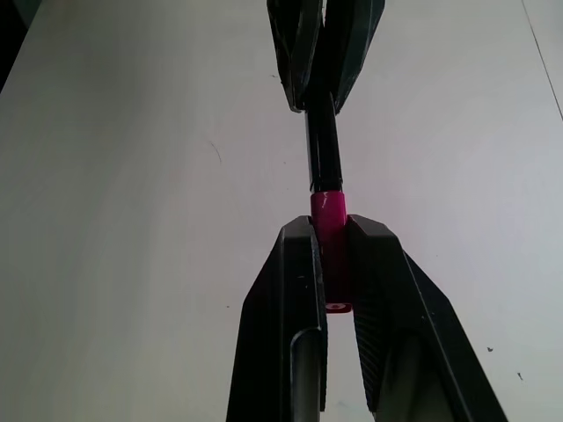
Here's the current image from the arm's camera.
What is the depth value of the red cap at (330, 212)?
Estimated at 0.095 meters.
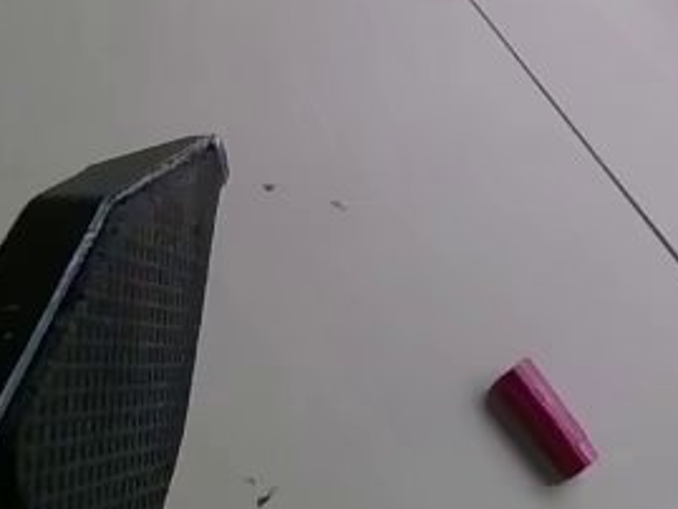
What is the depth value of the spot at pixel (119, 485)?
Estimated at 0.078 meters.
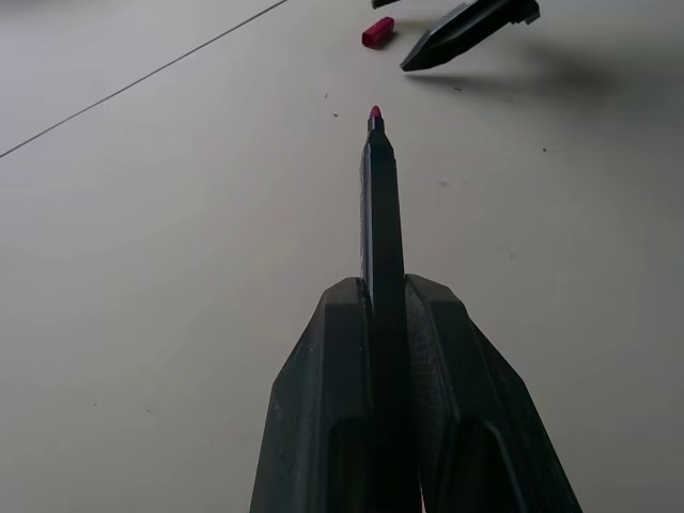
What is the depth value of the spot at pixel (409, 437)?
Estimated at 0.072 meters.
